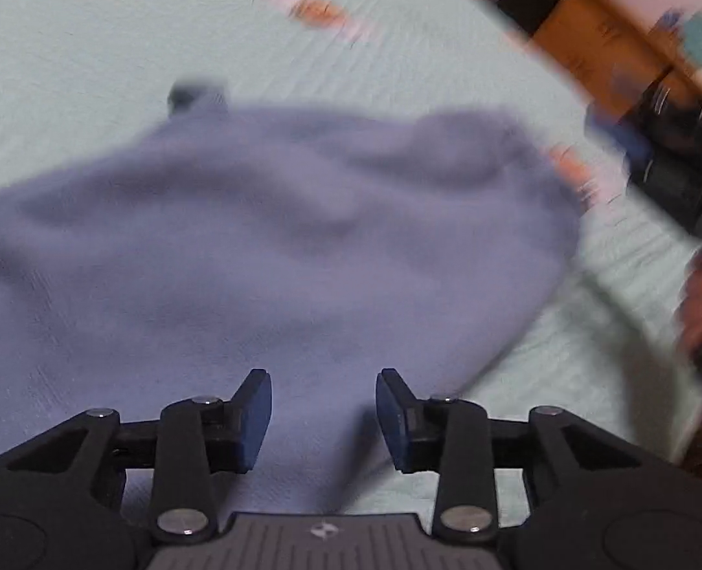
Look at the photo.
Camera distance of point column 19, row 394? Use a full sentence.
=> Looking through the camera, point column 19, row 394 is about 0.122 metres away.
How far from the camera would you say point column 687, row 429 is? Use a full sentence.
=> Measured from the camera, point column 687, row 429 is 0.337 metres away.
How far into the scene is point column 657, row 70, counting from the camera? Use a full sentence.
=> From the lens, point column 657, row 70 is about 1.137 metres away.
Can you tell me whether point column 693, row 336 or point column 559, row 140 is closer to the camera? Use a full sentence.
=> Looking at point column 693, row 336 and point column 559, row 140, what sits nearer the lens is point column 693, row 336.
